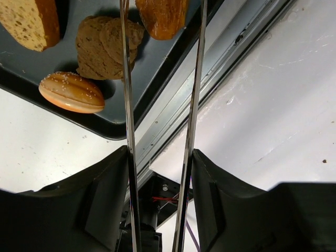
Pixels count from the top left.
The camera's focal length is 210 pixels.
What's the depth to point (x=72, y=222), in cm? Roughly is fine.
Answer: 6
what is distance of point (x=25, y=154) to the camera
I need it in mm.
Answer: 390
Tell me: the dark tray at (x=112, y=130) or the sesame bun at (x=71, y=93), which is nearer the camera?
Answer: sesame bun
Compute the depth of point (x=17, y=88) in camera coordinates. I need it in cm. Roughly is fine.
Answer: 29
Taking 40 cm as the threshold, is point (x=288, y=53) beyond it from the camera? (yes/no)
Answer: No.
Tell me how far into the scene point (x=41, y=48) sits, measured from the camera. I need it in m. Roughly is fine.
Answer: 0.24
